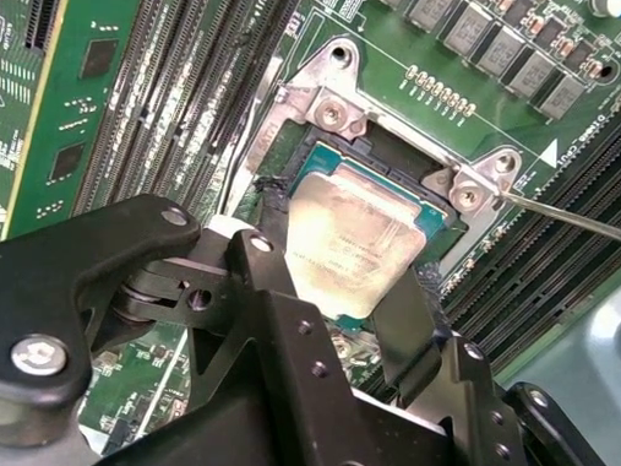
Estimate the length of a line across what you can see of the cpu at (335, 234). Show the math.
Physical size ≈ 4.1 cm
Opposite edges: (289, 208), (402, 272)
Size in the image = sqrt((402 - 289)^2 + (272 - 208)^2) = 130 px
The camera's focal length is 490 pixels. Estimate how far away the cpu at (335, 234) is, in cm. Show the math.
Distance = focal length * physical size / size in the image = 490 * 4.1 / 130 = 15.5 cm
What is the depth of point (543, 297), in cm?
16.4
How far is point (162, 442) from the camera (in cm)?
6.3
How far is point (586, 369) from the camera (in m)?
0.162
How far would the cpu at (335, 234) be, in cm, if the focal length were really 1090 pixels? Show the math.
Distance = focal length * physical size / size in the image = 1090 * 4.1 / 130 = 34.4 cm
